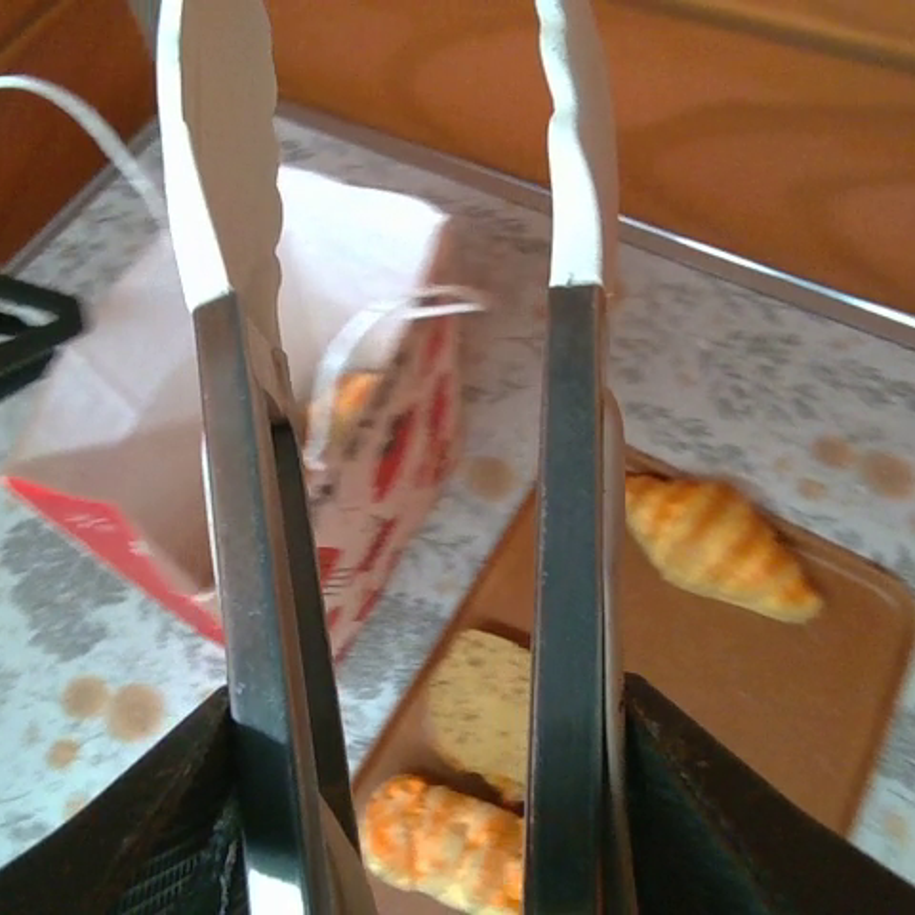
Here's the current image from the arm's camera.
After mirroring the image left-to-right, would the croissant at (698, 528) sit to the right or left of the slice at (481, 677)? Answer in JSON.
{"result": "left"}
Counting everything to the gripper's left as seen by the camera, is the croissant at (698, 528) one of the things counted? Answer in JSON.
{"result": "no"}
